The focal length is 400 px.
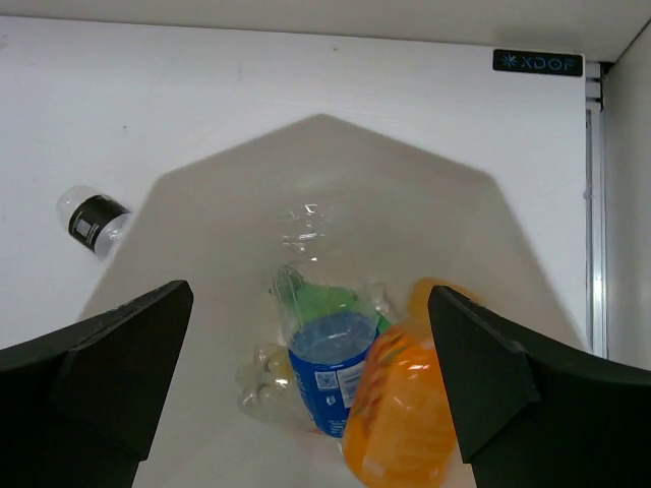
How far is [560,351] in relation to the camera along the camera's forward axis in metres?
0.086

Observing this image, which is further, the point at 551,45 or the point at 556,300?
the point at 551,45

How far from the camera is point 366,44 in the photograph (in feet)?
1.770

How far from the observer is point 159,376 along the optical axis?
0.122 metres

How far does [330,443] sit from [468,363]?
359 millimetres

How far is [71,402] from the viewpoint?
80 mm

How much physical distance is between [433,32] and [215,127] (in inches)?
12.32

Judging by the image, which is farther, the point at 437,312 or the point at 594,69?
the point at 594,69

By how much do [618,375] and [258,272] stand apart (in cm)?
42.9

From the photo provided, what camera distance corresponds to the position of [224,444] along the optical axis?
430 millimetres

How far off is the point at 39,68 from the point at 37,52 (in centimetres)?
3.0

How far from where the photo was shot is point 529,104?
49.8 cm

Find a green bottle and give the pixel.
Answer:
(326, 299)

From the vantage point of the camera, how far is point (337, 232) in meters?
0.479

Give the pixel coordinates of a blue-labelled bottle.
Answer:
[331, 371]

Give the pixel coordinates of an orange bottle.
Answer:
(402, 417)

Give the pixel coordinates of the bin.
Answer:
(204, 225)

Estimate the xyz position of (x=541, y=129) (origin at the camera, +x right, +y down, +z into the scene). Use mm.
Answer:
(267, -149, 488)

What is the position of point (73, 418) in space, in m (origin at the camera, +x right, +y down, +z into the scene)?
(-0.052, 0.035, 0.081)

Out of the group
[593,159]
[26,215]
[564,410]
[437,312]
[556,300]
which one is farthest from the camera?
[26,215]

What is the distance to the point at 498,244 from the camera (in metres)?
0.458
